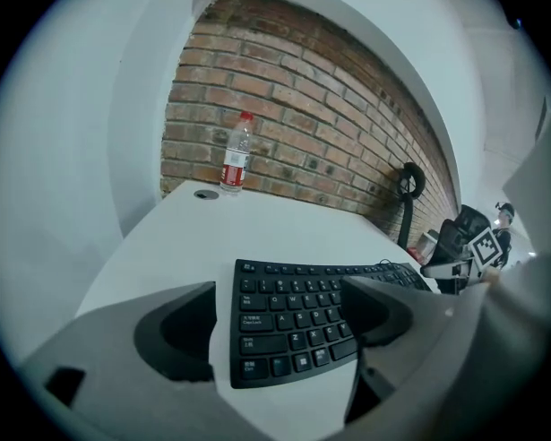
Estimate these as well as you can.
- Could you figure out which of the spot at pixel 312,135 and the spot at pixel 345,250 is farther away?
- The spot at pixel 312,135
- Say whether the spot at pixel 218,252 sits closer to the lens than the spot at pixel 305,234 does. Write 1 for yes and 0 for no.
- 1
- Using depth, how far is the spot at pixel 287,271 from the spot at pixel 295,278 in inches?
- 0.5 inches
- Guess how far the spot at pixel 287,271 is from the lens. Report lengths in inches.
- 6.5 inches
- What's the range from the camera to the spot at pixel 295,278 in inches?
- 6.3 inches
